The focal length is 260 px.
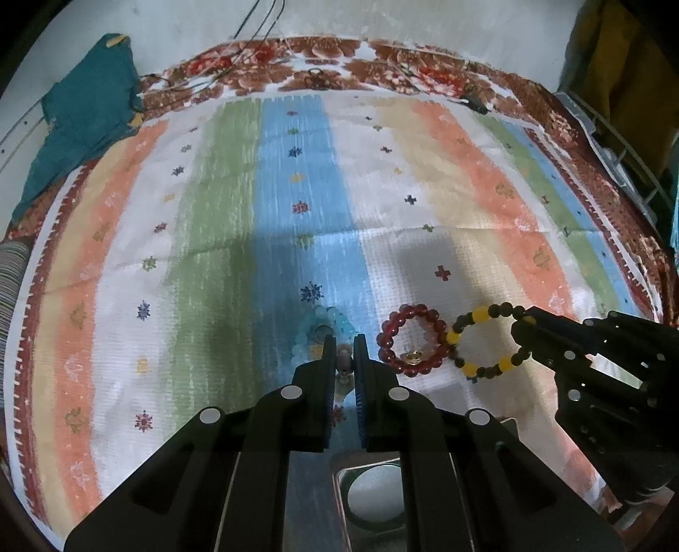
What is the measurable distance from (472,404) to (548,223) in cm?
35.0

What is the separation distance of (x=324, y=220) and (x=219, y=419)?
0.257 metres

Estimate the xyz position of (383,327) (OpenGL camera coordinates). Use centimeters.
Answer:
(3.7, -4.5, -24.2)

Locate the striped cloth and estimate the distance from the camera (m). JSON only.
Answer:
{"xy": [296, 191], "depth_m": 0.316}

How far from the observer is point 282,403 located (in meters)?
0.074

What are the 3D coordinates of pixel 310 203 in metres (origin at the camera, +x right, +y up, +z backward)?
(-0.042, 0.093, -0.307)

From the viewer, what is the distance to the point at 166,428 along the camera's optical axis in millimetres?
169

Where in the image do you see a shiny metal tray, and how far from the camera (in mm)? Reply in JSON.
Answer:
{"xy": [369, 488], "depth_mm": 167}

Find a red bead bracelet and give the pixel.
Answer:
[411,339]

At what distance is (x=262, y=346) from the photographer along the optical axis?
22.3 cm

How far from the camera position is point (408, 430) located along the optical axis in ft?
0.211

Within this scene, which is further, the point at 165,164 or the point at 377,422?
the point at 165,164

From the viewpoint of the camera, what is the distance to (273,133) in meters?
0.373

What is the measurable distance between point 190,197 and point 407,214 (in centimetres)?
28.8

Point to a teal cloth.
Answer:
(85, 114)

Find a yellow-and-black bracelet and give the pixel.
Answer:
(487, 339)

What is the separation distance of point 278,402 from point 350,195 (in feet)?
0.931

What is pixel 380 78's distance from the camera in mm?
523

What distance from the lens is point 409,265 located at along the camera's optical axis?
0.273m

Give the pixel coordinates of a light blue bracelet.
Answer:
[322, 325]

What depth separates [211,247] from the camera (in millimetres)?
265

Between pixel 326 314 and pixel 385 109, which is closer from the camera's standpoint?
pixel 326 314

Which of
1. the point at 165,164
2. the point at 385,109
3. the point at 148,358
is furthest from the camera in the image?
the point at 385,109
